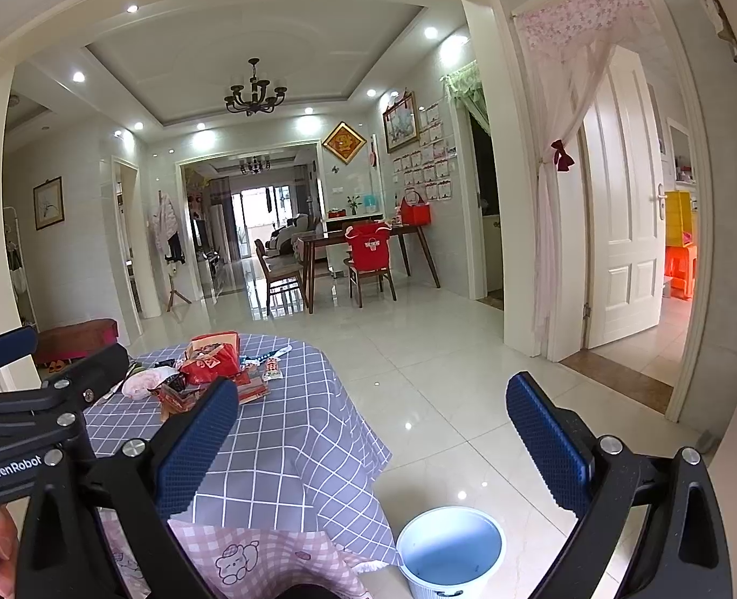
- the spot at pixel <175, 318> vs the spot at pixel <459, 72> closest: the spot at pixel <459, 72>
- the spot at pixel <155, 42> depth estimate: 161 cm
- direct distance the spot at pixel <155, 42>–the spot at pixel <175, 318>: 299 cm
- the spot at pixel <338, 85> distance from viewpoint: 347 cm
